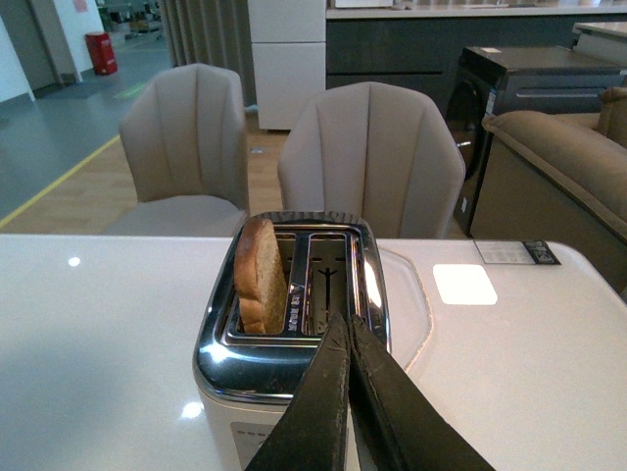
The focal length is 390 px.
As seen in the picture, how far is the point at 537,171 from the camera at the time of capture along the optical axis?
4.586 ft

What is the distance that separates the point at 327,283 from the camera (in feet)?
1.49

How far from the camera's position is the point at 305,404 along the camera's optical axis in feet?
0.22

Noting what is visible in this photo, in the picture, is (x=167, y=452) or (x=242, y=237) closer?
(x=242, y=237)

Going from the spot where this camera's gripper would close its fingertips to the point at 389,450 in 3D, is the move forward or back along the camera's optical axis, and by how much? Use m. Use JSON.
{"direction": "back", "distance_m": 0.037}

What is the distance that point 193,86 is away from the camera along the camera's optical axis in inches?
52.87

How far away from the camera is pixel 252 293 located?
31.2 centimetres

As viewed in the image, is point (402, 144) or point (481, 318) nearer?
point (481, 318)

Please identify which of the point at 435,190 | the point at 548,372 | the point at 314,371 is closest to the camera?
the point at 314,371

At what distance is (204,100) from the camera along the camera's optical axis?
52.73 inches

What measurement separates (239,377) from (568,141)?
4.558 feet

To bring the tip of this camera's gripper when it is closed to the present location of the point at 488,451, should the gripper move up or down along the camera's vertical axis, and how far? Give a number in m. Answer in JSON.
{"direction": "down", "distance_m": 0.204}

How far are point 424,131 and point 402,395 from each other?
1052 mm

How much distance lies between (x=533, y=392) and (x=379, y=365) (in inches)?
19.68

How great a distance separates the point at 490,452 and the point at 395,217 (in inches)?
31.80

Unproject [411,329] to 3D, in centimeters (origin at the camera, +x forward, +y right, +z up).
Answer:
(55.6, 14.0, -12.7)

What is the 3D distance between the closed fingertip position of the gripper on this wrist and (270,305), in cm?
25.8

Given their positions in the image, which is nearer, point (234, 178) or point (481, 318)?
point (481, 318)

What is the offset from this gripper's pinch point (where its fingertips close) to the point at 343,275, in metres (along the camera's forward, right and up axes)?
(0.344, 0.026, -0.017)

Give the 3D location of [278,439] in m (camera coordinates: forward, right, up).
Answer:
(0.061, -0.005, -0.031)

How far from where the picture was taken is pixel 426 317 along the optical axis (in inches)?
22.66

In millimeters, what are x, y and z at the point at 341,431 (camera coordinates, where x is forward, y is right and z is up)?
(63, 5, -31)

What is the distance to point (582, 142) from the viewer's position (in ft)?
3.98

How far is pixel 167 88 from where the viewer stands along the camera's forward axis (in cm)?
135.5

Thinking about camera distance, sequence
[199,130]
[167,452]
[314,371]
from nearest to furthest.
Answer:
1. [314,371]
2. [167,452]
3. [199,130]

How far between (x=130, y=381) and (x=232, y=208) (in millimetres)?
991

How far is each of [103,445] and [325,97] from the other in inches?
35.42
